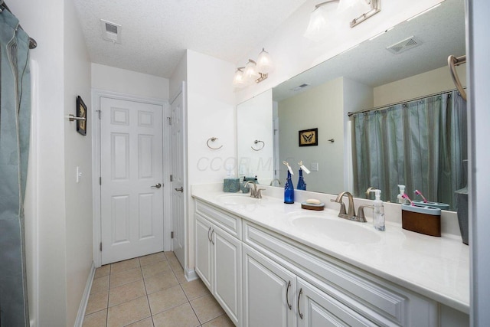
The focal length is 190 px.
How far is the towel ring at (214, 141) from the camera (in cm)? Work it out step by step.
Edge pixels: (206, 144), (222, 144)
Real span ~ 18.7 cm
Span in pixels = 222 - 206 = 16 px
Distance = focal length * real span / span in pixels = 190 * 18.7 / 16 = 222.1 cm
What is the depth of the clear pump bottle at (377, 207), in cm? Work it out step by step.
Edge pixels: (376, 189), (379, 230)
Real span ~ 20.2 cm
Span in pixels = sqrt((379 - 376)**2 + (230 - 189)**2) = 41 px
Distance = focal length * real span / span in pixels = 190 * 20.2 / 41 = 93.6 cm
